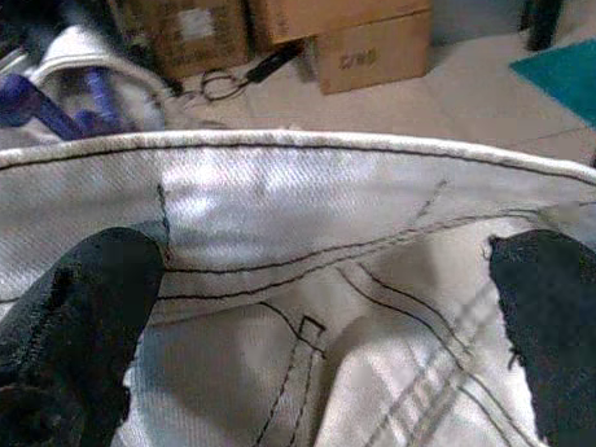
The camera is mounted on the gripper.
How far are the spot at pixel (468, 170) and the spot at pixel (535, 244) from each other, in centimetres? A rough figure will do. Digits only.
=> 2
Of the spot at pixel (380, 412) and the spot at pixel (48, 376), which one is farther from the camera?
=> spot at pixel (380, 412)
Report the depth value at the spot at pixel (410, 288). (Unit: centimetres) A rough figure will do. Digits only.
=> 15
